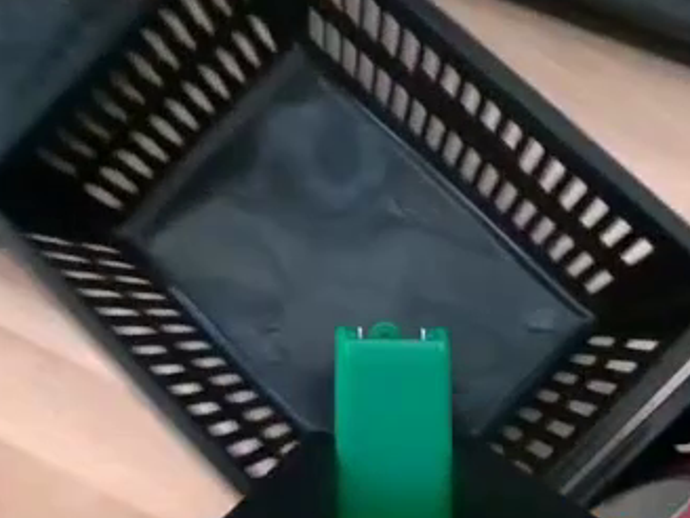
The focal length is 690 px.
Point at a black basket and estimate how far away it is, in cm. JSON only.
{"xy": [295, 173], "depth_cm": 21.2}
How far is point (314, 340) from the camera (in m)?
0.207
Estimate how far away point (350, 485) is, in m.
0.095
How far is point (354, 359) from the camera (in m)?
0.099
